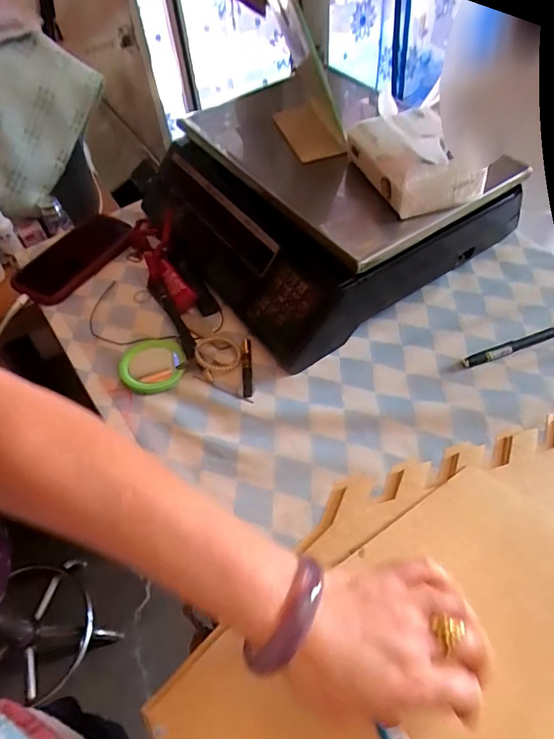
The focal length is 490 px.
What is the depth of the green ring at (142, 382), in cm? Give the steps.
Edges: (117, 367), (184, 367)
Physical size ≈ 6.9 cm
Size in pixels = 184 − 117 = 67 px
Depth = focal length × physical size ÷ size in pixels = 490 × 6.9 ÷ 67 = 50.5 cm
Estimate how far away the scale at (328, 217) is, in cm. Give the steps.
Edges: (253, 335), (518, 162)
Physical size ≈ 37.3 cm
Size in pixels = √((518 − 253)² + (335 − 162)²) = 316 px
Depth = focal length × physical size ÷ size in pixels = 490 × 37.3 ÷ 316 = 57.8 cm
